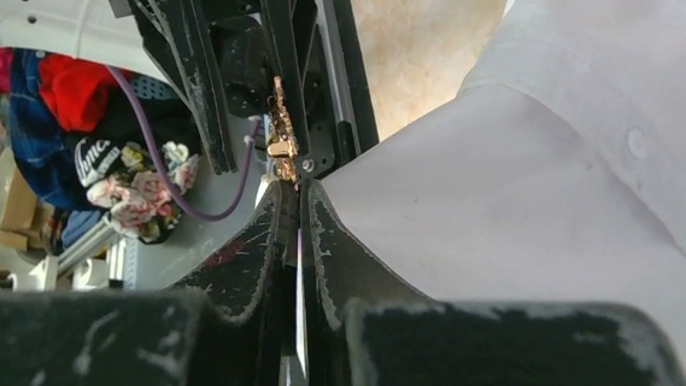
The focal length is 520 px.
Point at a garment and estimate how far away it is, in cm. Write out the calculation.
Location: (76, 86)
Edge pixels: (38, 86), (106, 102)
Apparent size = √((106 - 38)² + (102 - 86)²) = 70 px
Real size ≈ 10.6 cm
Depth = focal length × real size / apparent size = 520 × 10.6 / 70 = 78.7 cm
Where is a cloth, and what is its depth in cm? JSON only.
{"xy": [629, 179], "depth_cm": 27.6}
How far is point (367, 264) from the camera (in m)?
0.086
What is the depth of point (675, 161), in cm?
28.4
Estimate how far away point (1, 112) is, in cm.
306.9
